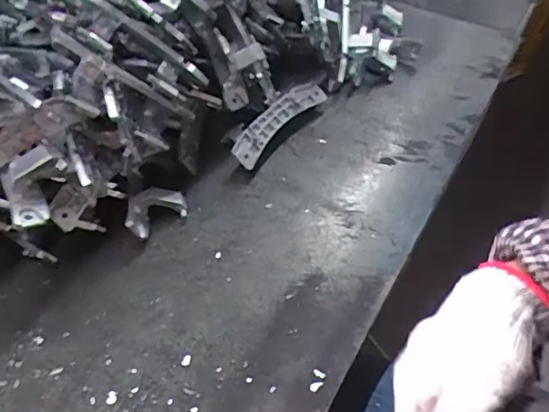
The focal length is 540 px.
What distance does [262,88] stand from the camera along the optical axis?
0.633 metres

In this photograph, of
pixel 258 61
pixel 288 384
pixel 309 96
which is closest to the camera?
pixel 288 384

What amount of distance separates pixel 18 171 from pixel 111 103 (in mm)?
97

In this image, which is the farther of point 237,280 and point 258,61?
point 258,61

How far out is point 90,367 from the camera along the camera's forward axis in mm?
460

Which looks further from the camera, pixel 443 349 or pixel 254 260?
pixel 254 260

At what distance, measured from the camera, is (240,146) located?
0.598 metres

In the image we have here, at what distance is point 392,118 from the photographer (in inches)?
30.18

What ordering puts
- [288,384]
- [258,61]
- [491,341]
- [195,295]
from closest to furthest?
[491,341]
[288,384]
[195,295]
[258,61]

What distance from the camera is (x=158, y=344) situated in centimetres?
47.6

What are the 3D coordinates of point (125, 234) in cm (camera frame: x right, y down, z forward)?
(-14.7, 2.8, 53.1)

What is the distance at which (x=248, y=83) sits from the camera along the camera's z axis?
616mm

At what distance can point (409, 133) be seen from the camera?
0.825m

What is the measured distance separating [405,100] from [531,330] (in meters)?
0.471

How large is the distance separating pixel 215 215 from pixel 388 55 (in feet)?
1.062

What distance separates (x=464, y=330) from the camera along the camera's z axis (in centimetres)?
34.8

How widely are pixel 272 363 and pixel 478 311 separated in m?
0.191

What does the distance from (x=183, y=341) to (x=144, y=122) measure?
0.690 feet

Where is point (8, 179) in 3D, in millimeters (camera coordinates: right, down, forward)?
(-226, -22, 456)

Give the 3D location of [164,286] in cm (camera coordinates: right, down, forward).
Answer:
(-10.4, 7.6, 50.9)

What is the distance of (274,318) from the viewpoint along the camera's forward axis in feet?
1.616

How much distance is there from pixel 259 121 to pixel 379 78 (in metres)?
0.195

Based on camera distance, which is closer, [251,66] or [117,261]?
[117,261]
